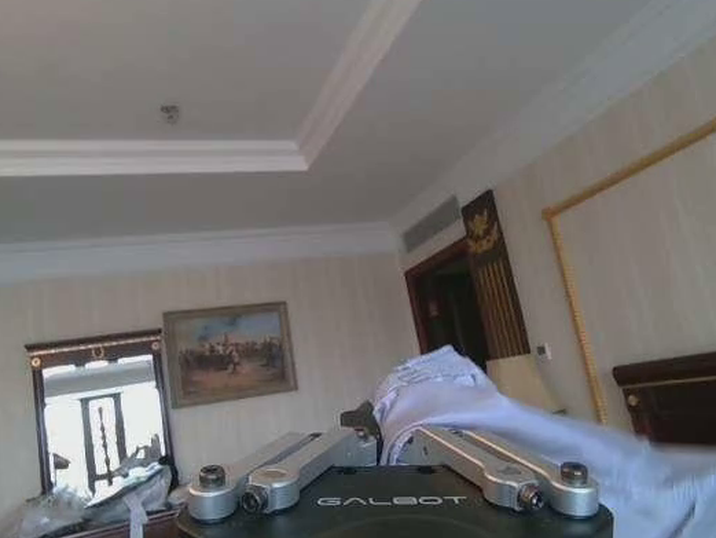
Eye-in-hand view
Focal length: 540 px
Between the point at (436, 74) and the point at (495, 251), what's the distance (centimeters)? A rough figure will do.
Approx. 118 cm.
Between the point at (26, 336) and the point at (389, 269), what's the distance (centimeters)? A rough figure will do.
Approx. 245 cm.
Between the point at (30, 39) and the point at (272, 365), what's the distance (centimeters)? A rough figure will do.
Approx. 235 cm.
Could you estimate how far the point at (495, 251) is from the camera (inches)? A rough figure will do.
Approx. 123 in.
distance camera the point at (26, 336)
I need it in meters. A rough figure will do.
Approx. 3.11 m.
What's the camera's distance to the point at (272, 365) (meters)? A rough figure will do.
Approx. 3.60 m.
